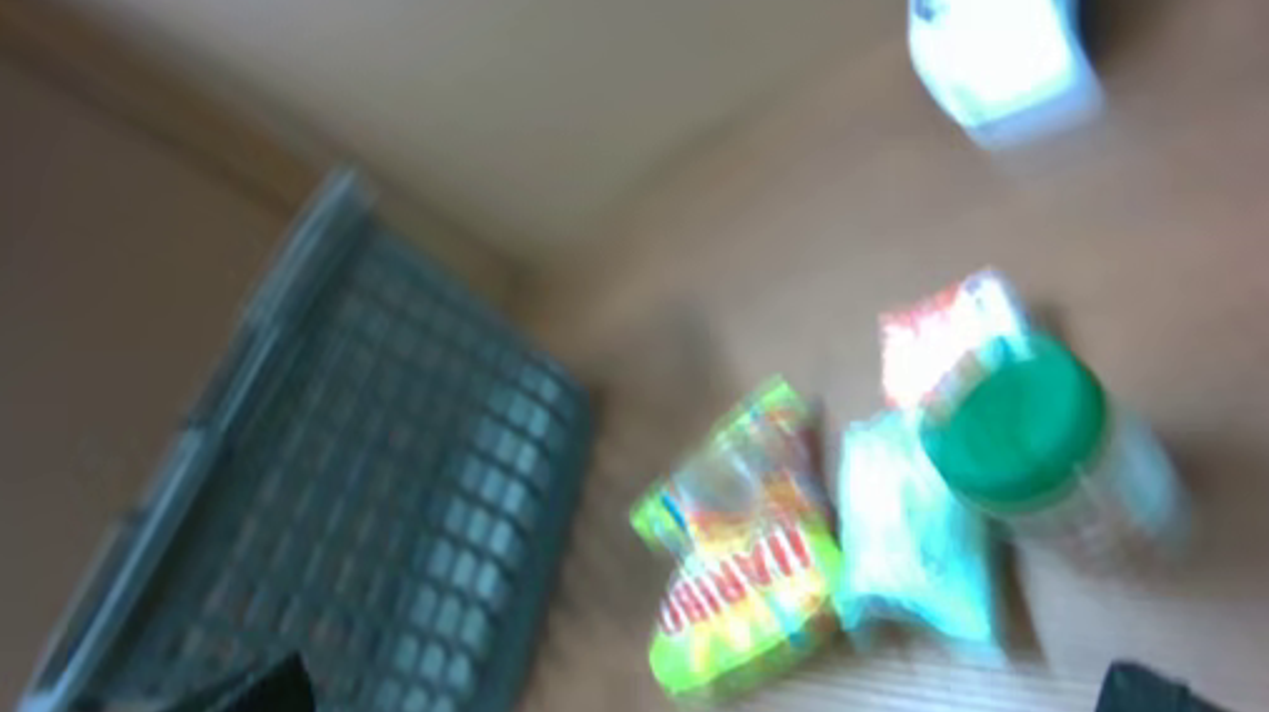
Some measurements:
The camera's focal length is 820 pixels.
Lengthwise, the jar seen at (1052, 460) comes in at around 104 mm.
From the image, the width of the jar seen at (1052, 460) is estimated at 61 mm.
In this image, the depth of the jar seen at (1052, 460) is roughly 283 mm.
